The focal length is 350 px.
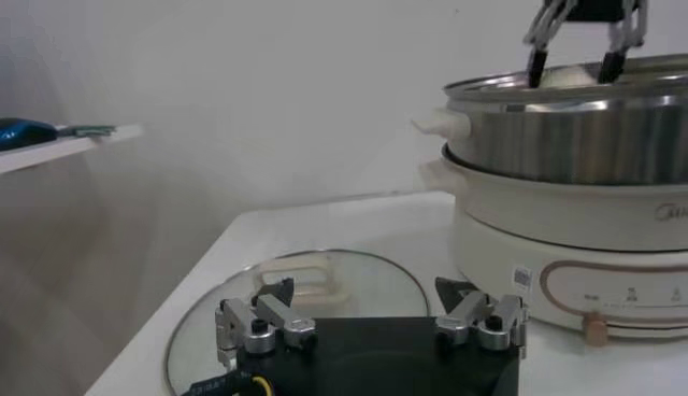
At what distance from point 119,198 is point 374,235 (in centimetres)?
57.6

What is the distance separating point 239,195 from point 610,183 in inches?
25.59

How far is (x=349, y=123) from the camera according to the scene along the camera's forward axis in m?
0.686

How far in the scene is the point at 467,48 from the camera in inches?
24.77

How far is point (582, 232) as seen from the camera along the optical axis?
11.10 inches

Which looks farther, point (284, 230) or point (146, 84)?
point (146, 84)

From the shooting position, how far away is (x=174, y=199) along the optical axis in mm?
759

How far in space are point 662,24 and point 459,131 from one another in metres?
0.564

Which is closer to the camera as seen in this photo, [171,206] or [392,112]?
[392,112]

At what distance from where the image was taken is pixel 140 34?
2.116 feet

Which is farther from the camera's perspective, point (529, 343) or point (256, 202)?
point (256, 202)

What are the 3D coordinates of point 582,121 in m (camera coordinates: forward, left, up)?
(0.250, -0.168, 0.057)

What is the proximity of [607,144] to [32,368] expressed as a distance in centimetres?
135.1

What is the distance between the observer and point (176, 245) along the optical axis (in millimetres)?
799

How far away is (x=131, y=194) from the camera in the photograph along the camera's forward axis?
75.9 cm

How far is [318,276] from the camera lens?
0.396 metres

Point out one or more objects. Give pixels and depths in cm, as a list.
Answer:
- cover (321,290): 38.2 cm

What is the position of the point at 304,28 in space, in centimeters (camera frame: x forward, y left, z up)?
(63.0, 7.6, 30.9)
